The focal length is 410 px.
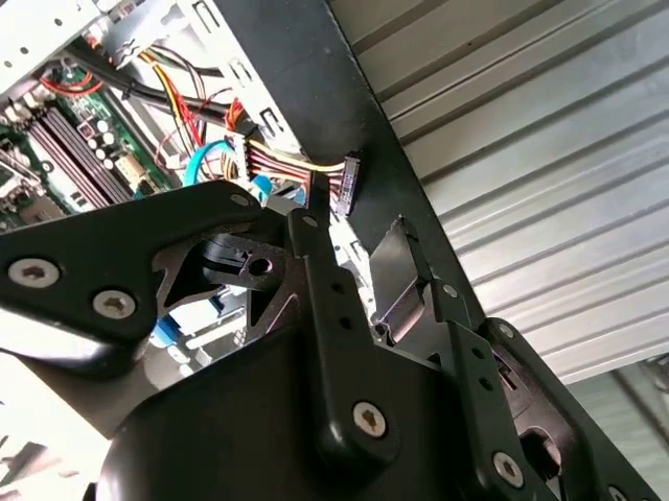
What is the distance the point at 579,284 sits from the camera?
40.1 centimetres

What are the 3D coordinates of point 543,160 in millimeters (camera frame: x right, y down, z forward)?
(176, -74, 344)

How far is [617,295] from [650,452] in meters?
1.266

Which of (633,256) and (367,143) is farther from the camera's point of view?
(633,256)

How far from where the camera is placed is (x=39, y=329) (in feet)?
0.198

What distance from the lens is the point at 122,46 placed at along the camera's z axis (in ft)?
0.846

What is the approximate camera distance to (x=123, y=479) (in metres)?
0.050

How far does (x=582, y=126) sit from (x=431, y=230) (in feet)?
0.763

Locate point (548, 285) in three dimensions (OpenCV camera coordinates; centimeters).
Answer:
(21.1, 3.6, 40.3)

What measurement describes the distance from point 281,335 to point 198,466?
0.030 m

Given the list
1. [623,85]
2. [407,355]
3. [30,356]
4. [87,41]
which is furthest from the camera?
[623,85]

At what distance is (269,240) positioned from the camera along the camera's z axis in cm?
11.0

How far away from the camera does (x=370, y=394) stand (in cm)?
6.9

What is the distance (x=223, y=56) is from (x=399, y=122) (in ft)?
0.663

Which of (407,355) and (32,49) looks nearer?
(407,355)

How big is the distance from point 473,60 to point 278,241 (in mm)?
270

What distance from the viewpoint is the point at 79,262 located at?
0.070 meters

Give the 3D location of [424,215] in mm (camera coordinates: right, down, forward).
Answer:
(40, -14, 181)

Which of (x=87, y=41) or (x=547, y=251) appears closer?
(x=87, y=41)

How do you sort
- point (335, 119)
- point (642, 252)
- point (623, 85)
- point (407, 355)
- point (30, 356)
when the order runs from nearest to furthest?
point (30, 356) < point (407, 355) < point (335, 119) < point (623, 85) < point (642, 252)

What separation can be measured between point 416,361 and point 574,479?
0.130 feet

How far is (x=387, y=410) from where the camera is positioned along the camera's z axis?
0.068m

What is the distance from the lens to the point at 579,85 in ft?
1.033
